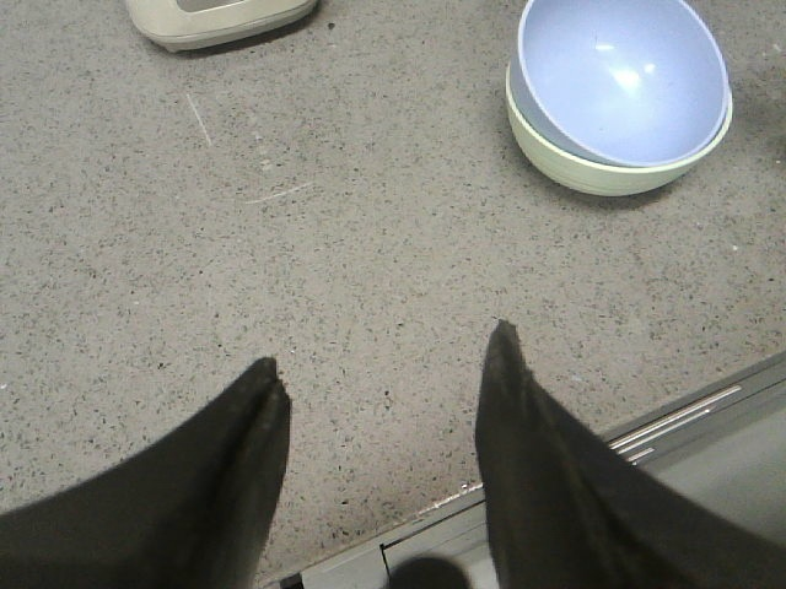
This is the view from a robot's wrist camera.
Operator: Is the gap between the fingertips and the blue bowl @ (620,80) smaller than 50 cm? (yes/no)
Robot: Yes
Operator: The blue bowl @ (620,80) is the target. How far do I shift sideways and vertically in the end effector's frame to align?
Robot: 16.0 cm right, 4.7 cm up
